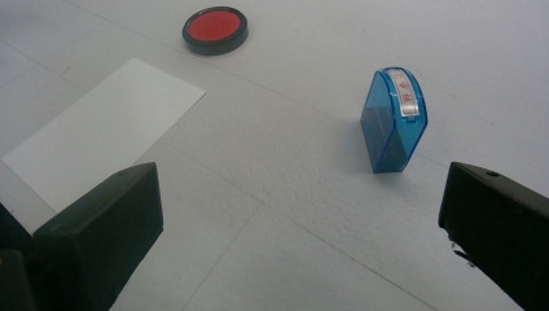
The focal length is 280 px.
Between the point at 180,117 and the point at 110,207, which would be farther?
the point at 180,117

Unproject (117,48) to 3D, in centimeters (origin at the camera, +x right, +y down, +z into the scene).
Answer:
(-17.3, -11.7, 30.9)

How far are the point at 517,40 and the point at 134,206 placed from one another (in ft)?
1.133

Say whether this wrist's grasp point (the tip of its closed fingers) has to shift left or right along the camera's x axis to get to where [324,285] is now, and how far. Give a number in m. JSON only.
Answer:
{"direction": "right", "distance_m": 0.021}

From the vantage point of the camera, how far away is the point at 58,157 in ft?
0.768

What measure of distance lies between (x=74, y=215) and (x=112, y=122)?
0.720ft

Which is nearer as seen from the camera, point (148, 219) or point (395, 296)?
point (148, 219)

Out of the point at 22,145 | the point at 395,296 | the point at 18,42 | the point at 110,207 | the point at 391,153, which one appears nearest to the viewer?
the point at 110,207

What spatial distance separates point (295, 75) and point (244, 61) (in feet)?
0.183

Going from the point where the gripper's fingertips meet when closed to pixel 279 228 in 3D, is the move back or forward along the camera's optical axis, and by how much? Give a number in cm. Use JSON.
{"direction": "forward", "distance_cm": 7.2}

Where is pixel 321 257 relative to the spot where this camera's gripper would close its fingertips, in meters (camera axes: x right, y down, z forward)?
(0.020, 0.056, 0.060)

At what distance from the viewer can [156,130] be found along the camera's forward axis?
0.240m

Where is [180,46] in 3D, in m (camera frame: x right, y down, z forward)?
(-0.100, -0.117, 0.301)

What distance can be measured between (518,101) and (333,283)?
20.8cm

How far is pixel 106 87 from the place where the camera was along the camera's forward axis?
0.903 ft

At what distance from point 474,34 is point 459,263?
0.747 feet

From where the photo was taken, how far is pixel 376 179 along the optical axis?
0.197 metres

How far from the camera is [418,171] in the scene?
0.647 feet

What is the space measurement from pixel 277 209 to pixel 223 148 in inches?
2.67

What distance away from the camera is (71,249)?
54mm

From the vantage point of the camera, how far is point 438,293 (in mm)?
156

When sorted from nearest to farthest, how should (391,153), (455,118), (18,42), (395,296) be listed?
(395,296), (391,153), (455,118), (18,42)

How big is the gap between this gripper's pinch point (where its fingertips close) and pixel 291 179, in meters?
0.091

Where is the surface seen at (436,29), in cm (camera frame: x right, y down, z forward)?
(16.3, -12.6, 28.0)

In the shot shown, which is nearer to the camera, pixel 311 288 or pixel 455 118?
pixel 311 288

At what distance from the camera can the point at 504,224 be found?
69 mm

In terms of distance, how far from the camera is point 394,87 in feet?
0.537
